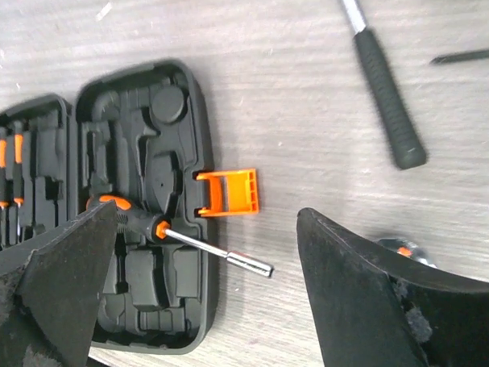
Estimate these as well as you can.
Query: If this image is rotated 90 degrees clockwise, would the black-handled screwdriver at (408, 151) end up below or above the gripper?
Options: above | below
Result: below
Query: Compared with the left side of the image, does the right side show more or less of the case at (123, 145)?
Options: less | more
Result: less
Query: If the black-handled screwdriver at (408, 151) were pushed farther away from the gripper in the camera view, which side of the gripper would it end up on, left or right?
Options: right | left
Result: right
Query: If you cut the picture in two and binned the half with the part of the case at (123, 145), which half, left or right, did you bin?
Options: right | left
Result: left
